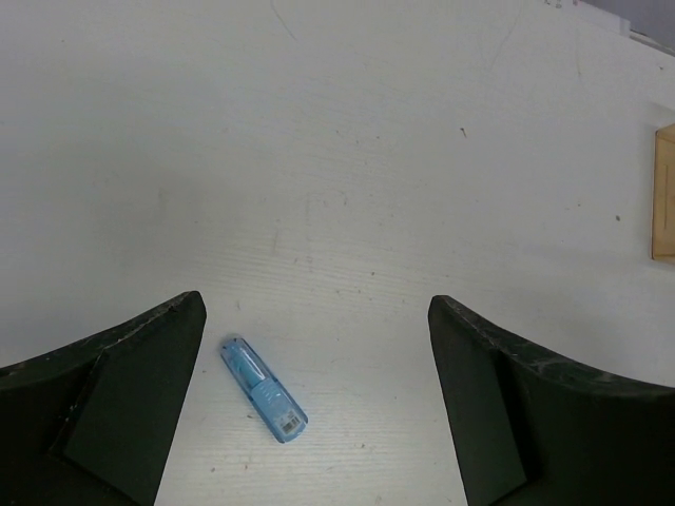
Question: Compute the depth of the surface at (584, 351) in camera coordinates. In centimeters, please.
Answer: around 40.6 centimeters

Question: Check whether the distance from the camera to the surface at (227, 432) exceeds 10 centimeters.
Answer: yes

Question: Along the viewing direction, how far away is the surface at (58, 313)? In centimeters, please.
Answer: around 27.0 centimeters

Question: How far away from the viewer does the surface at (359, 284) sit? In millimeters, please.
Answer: around 338 millimeters

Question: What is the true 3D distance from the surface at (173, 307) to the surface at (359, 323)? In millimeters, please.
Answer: around 225 millimeters

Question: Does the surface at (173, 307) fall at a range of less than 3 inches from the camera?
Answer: no

